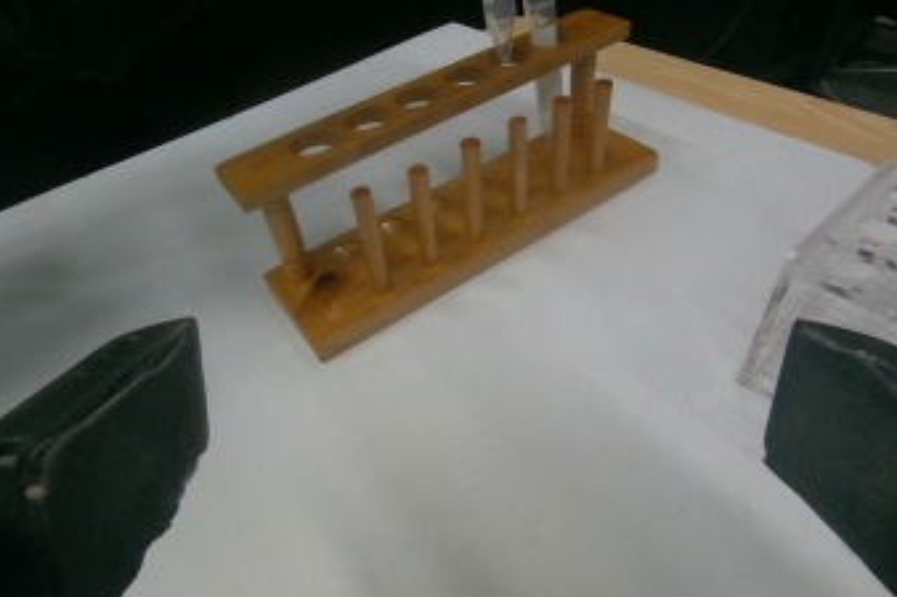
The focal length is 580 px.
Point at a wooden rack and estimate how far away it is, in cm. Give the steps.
Location: (346, 285)
Edges: (282, 257), (610, 106)
Apparent size = √((610 - 282)² + (257 - 106)²) = 361 px
True size ≈ 19.4 cm
Depth = focal length × true size / apparent size = 580 × 19.4 / 361 = 31.2 cm
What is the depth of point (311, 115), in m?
0.487
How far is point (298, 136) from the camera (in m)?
0.274
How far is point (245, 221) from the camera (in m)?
0.387
